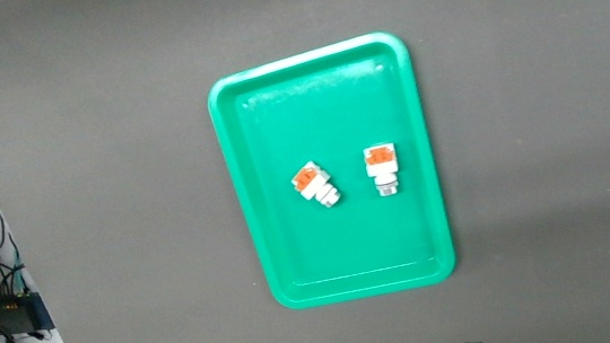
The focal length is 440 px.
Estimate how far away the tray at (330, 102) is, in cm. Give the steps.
Real span ≈ 33.1 cm
Edge pixels: (301, 54), (369, 295)
Span in pixels = sqrt((369 - 301)^2 + (295 - 54)^2) = 250 px
Depth = focal length * real span / span in pixels = 440 * 33.1 / 250 = 58.3 cm
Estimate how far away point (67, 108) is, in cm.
62.1
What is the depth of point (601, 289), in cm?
59.5
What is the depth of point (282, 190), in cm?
61.3
